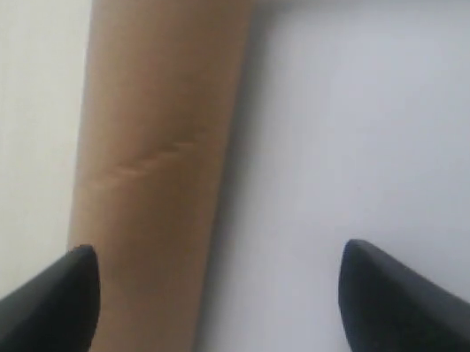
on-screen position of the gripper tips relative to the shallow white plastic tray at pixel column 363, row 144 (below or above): Below
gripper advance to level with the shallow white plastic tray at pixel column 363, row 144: 1.1in
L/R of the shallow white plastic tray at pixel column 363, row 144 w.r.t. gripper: Right
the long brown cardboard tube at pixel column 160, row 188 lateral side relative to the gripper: Left
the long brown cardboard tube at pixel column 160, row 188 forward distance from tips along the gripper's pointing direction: 1.3in
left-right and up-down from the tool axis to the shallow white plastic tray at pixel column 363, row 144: Right by 1.7in, up by 1.3in
